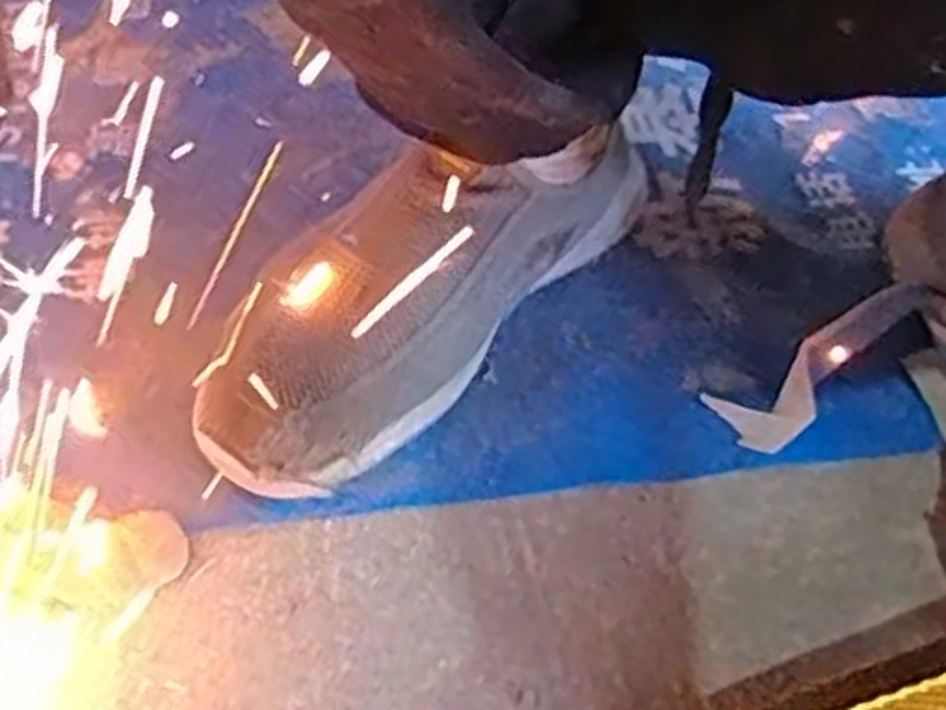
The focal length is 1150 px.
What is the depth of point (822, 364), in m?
0.522
